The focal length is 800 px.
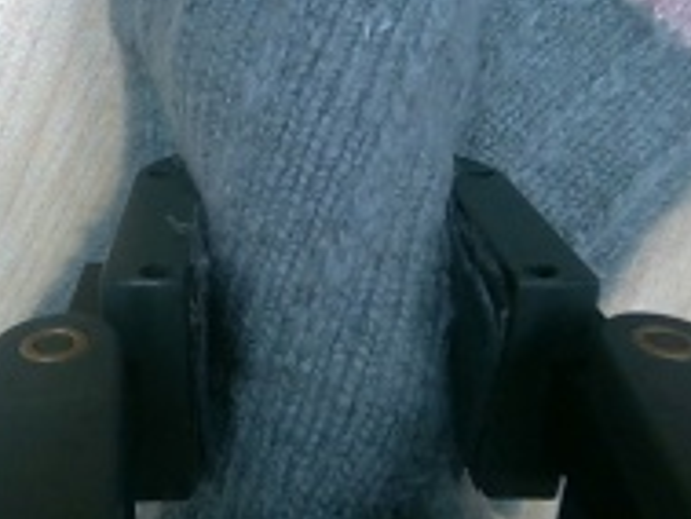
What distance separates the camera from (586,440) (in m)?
0.077

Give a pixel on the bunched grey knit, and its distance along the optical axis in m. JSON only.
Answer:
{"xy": [334, 162], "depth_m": 0.084}

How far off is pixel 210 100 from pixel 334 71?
0.014 metres

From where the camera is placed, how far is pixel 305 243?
0.084m

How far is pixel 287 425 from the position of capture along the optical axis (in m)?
0.086

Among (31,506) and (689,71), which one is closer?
(31,506)

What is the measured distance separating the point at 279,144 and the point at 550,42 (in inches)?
1.83

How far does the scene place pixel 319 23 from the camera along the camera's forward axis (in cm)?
8.3

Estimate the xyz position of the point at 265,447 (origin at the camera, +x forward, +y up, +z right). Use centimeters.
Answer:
(8.7, -2.0, -0.9)

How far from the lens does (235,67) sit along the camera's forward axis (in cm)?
8.5

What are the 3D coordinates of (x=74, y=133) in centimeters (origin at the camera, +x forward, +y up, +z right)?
(11.5, 1.9, -4.1)

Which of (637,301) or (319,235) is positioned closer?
(319,235)

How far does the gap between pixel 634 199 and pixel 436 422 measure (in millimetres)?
43

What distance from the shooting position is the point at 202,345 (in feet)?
0.275

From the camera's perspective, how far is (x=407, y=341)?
87 millimetres

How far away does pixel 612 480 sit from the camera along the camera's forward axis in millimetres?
71

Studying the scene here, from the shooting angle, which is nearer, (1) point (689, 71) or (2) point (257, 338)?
(2) point (257, 338)
